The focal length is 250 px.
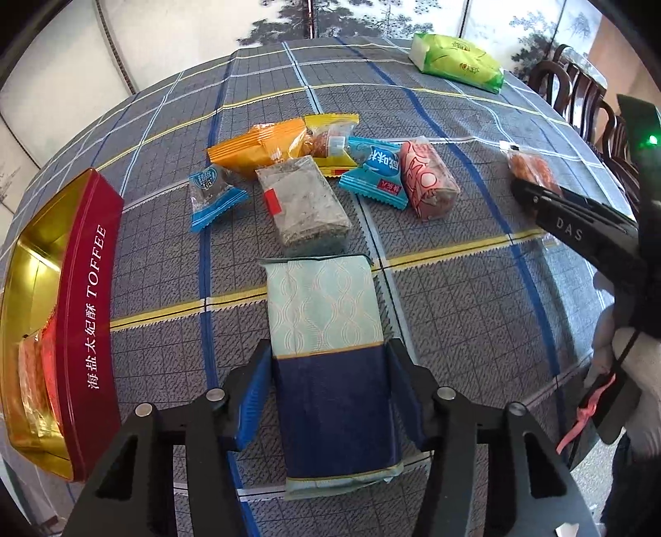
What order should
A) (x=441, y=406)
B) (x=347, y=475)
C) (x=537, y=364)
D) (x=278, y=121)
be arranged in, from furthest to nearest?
(x=278, y=121)
(x=537, y=364)
(x=347, y=475)
(x=441, y=406)

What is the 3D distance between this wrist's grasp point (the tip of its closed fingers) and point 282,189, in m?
0.088

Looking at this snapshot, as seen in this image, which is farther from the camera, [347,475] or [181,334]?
[181,334]

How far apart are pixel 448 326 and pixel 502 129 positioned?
10.18 inches

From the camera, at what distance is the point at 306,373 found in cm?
10.7

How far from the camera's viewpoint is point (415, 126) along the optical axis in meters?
0.195

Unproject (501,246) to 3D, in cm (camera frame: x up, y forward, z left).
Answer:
(2.4, 14.7, -12.1)

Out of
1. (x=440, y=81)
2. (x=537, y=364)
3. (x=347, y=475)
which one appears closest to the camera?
(x=347, y=475)

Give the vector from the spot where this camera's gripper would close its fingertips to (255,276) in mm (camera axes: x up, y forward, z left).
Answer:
(37, 11, 42)

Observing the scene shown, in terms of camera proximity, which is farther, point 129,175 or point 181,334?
point 129,175

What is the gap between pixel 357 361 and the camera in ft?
0.356

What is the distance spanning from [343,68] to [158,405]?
0.404m

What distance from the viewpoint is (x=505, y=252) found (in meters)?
0.146

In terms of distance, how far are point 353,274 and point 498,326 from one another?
9.5 centimetres

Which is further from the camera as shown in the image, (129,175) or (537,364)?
(129,175)

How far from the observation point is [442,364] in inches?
4.77

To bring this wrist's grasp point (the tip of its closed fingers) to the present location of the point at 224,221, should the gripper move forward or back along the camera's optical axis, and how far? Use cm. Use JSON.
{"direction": "forward", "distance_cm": 2.6}

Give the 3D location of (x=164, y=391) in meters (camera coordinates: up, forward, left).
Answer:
(-0.065, 0.116, 0.096)

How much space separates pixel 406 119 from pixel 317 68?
0.169 m

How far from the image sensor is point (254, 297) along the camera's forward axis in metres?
0.137

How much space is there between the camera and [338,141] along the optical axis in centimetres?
15.3

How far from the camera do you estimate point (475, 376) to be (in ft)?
0.385

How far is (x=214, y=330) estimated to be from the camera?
5.11 inches

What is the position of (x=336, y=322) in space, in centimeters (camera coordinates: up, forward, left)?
(-1.9, 11.6, -0.4)

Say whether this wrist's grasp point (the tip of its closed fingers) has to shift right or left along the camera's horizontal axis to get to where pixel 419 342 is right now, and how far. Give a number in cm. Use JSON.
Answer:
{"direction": "right", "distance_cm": 4.8}

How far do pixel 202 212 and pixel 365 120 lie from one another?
162 mm

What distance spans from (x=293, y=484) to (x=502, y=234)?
200 mm
